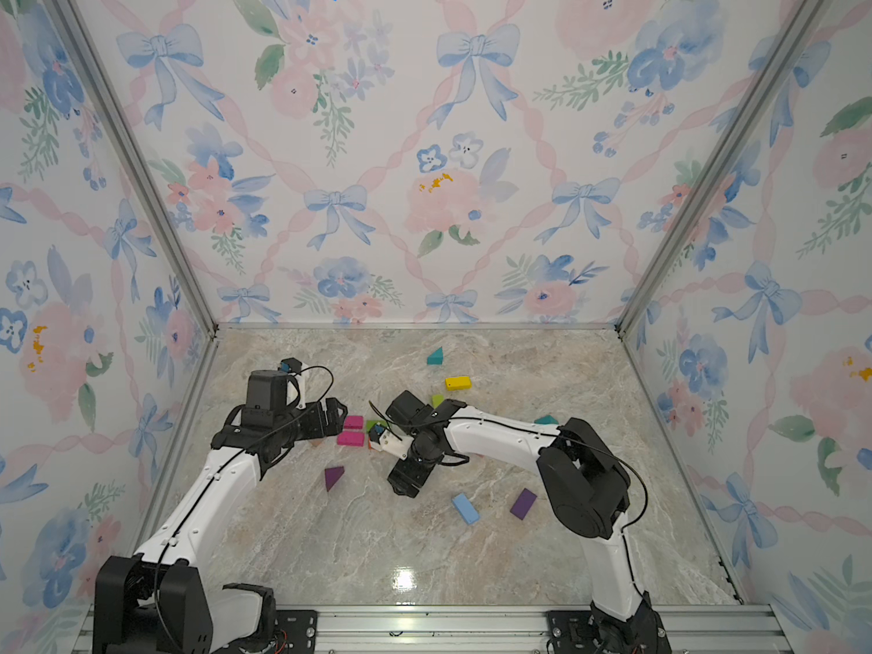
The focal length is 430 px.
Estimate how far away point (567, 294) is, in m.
1.20
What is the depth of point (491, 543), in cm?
86.1
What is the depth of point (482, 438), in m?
0.64
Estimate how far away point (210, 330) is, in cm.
125.3
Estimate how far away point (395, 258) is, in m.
1.10
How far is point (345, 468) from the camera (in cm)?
96.2
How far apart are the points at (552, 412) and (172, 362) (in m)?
0.95
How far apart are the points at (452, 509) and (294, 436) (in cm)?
38.5
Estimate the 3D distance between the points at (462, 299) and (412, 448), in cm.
53.5
